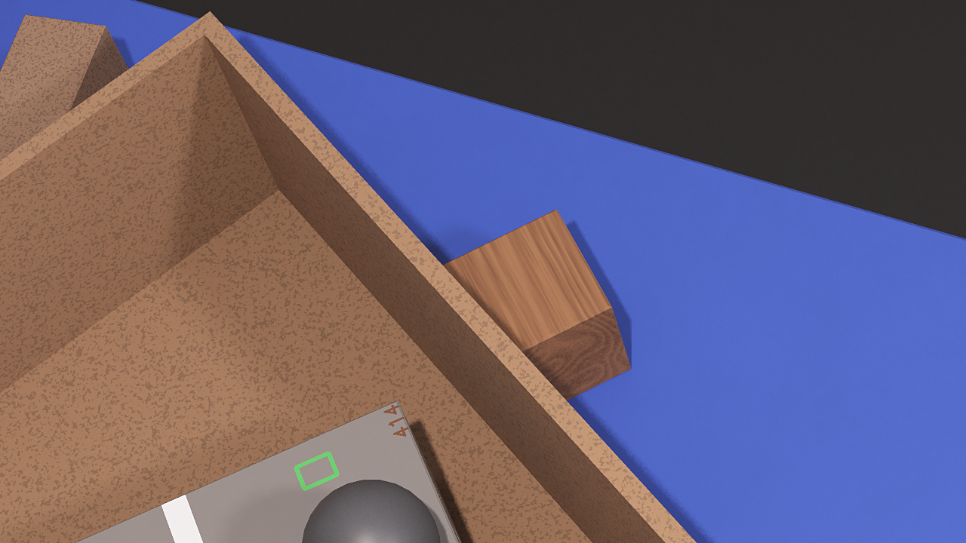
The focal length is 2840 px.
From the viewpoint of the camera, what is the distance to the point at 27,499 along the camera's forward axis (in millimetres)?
1173

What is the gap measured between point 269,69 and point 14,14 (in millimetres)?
132

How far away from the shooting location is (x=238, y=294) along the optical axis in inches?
47.41

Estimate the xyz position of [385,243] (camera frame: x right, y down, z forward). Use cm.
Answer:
(-3.7, -1.0, 107.9)

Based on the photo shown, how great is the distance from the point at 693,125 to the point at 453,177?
31.14 inches

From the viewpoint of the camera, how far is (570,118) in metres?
2.01

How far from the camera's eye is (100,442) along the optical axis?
1.18m

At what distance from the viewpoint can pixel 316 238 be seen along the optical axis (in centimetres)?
121.1

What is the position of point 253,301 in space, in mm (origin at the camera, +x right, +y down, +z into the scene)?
(-97, 13, 1201)

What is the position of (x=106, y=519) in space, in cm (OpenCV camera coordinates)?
(-15.4, 10.2, 116.1)

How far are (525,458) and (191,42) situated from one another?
0.21m

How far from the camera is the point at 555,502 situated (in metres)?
1.12

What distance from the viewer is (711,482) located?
111.9 centimetres

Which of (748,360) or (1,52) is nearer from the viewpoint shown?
(748,360)

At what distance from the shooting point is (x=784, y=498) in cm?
111.0

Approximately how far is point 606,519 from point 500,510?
8.6 centimetres

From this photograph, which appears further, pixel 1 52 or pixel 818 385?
pixel 1 52

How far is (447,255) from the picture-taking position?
119.7 cm

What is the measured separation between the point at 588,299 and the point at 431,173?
0.14 meters

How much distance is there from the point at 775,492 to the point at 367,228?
0.19m
